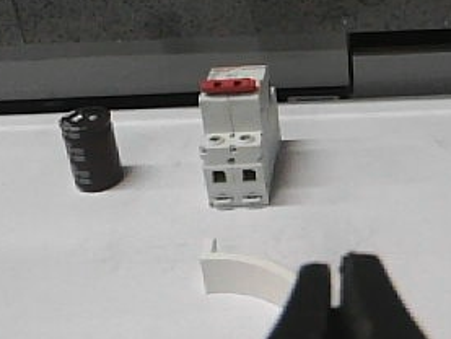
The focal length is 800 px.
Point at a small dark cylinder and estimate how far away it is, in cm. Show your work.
Pixel: (88, 136)
Opposite edges: (82, 107), (100, 190)
Span in pixels = sqrt((100 - 82)^2 + (190 - 107)^2) = 85 px
Actual span: about 5.2 cm
Depth = focal length * actual span / span in pixels = 800 * 5.2 / 85 = 48.9 cm
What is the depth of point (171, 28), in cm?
54.8
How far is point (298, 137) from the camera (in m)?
0.544
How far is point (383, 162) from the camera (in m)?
0.510
